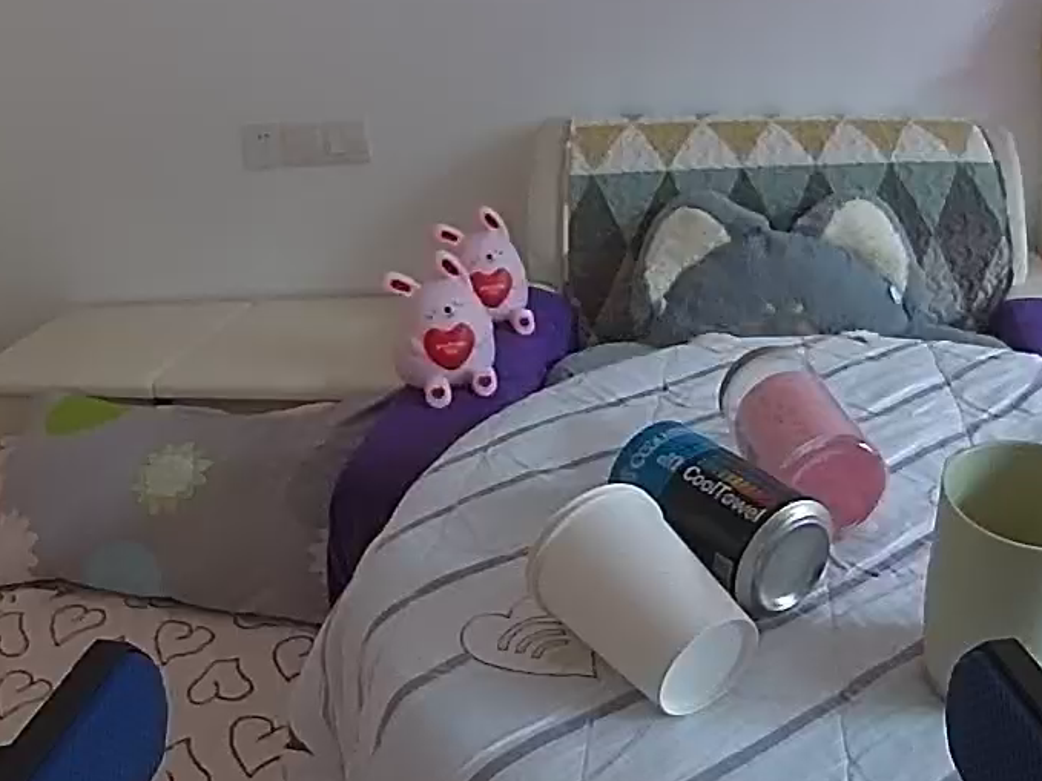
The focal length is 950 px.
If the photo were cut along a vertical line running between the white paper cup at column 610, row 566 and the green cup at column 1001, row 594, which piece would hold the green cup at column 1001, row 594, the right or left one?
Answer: Right
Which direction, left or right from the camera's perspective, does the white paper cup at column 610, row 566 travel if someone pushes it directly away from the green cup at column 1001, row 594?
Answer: Left
